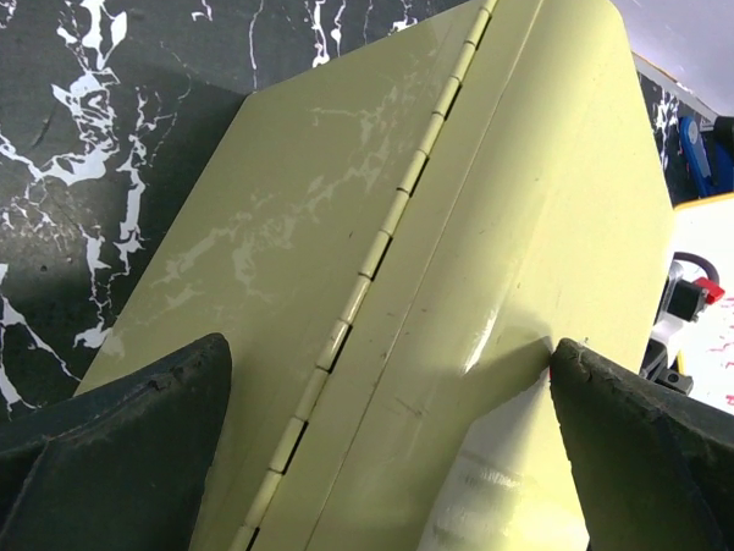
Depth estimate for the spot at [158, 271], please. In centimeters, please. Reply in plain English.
The camera is separated from the spot at [158, 271] by 24.1 cm.
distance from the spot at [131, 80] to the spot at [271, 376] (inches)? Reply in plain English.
The actual distance between the spot at [131, 80] and the spot at [271, 376] is close to 7.2 in.
